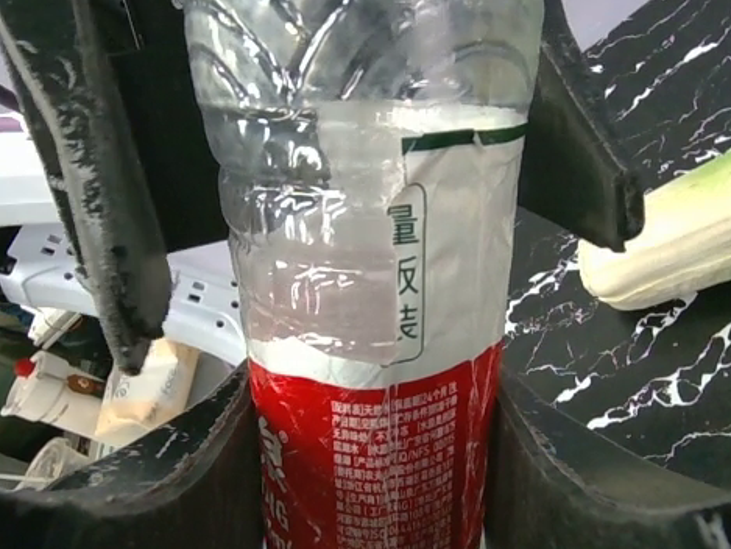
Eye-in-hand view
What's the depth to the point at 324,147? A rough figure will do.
9 cm
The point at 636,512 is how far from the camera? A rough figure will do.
5 cm
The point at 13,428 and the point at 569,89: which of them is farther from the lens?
The point at 13,428
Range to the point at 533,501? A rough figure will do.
8 cm
